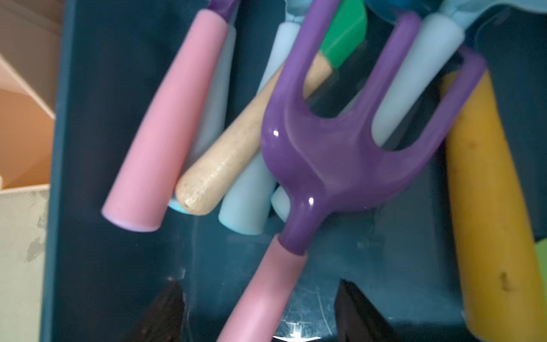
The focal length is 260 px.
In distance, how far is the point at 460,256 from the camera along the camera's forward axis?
105mm

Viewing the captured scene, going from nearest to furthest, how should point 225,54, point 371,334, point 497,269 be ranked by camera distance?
1. point 371,334
2. point 497,269
3. point 225,54

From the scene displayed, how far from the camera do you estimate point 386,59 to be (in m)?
0.089

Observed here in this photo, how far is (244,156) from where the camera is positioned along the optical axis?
0.110 meters

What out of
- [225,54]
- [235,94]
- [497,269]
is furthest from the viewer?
[235,94]

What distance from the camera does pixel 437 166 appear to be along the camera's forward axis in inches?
4.95

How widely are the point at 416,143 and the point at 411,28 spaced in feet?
0.124

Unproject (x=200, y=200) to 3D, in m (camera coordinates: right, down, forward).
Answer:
(-0.032, 0.012, 0.110)

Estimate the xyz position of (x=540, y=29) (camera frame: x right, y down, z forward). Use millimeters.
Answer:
(119, -59, 117)

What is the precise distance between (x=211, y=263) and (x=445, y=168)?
131mm

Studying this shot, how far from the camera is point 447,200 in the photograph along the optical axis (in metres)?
0.125

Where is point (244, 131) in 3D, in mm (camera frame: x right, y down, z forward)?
(-12, -16, 108)

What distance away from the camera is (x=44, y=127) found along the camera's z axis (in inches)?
6.88

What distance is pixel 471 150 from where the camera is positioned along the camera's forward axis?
10.4 cm

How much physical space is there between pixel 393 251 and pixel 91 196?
13.7 centimetres

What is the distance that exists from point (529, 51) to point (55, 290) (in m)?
0.213

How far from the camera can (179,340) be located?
8.3 cm

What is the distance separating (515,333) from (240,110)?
0.138 metres

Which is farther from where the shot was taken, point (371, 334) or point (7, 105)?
point (7, 105)

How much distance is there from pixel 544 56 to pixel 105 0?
196mm

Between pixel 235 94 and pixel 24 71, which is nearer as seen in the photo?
pixel 24 71

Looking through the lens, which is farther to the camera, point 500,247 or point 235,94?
point 235,94

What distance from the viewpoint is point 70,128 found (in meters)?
0.091
